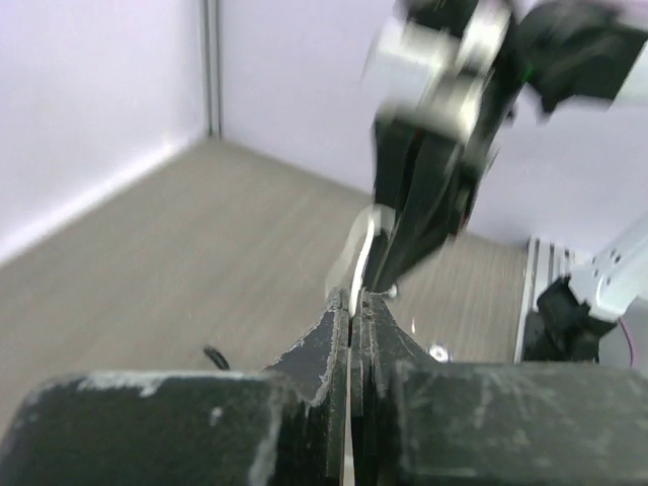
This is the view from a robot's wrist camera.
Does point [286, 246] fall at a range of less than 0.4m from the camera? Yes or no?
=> No.
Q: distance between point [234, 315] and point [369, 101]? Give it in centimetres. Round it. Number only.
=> 47
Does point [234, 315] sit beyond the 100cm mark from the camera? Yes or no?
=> No.
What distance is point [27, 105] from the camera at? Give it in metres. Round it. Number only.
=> 0.63
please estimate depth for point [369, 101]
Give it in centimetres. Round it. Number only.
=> 83
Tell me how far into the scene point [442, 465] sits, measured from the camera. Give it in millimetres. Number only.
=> 29
